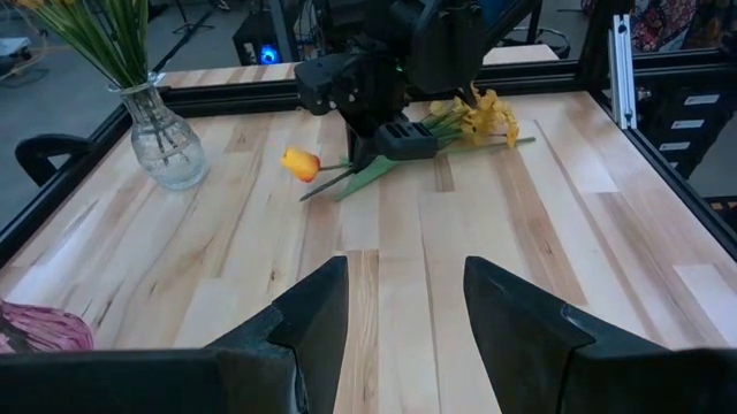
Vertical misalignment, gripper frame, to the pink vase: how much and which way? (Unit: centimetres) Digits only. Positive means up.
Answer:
-11.5
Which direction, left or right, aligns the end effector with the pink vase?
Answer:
left
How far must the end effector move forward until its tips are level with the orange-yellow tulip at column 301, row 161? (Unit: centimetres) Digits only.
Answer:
30.2
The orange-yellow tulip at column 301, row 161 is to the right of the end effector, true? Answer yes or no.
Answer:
no
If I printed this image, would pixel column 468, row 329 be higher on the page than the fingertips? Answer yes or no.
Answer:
no
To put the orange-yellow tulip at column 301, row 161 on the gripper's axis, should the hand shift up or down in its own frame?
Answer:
down
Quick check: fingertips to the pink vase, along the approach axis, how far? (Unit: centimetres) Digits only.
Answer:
12.2
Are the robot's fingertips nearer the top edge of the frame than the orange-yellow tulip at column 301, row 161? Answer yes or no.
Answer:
no
